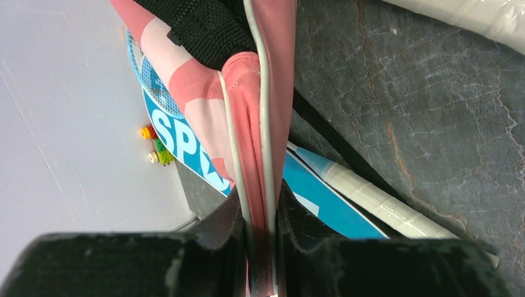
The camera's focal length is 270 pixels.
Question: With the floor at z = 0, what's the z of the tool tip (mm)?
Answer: 156 mm

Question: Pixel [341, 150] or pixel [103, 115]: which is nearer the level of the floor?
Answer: Pixel [341, 150]

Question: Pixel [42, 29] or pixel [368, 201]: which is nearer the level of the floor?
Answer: Pixel [368, 201]

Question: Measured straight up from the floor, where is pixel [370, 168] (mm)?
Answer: 0 mm

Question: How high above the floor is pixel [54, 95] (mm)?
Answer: 173 mm

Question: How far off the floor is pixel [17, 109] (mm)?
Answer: 234 mm

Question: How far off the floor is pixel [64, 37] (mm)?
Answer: 119 mm

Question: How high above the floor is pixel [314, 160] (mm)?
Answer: 19 mm

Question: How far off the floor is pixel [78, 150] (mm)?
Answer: 173 mm

